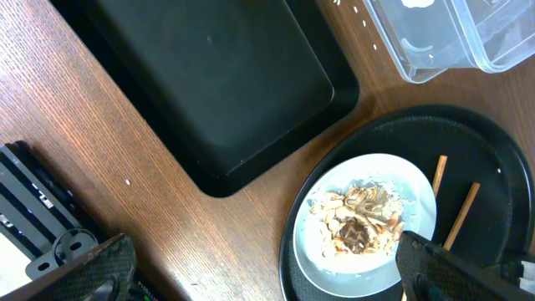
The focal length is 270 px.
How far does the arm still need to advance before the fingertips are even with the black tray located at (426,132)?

Close to 24 centimetres.

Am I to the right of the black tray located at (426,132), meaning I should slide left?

Nope

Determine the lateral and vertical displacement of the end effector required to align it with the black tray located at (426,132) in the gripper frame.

It's 20 centimetres right and 5 centimetres down.

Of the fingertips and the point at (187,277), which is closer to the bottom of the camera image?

The point at (187,277) is closer to the bottom edge than the fingertips.

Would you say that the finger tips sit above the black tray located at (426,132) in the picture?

Nope.

